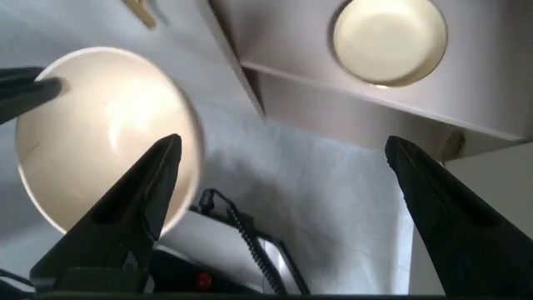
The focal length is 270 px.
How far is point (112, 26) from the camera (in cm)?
34.3
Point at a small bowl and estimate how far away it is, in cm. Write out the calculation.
Location: (390, 40)
Endpoints: (332, 43), (446, 43)
Apparent span = 446 - 332 = 114 px
True span ≈ 14.9 cm
Depth = focal length × true span / apparent span = 270 × 14.9 / 114 = 35.3 cm
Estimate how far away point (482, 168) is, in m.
0.376
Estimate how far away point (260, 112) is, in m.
0.608
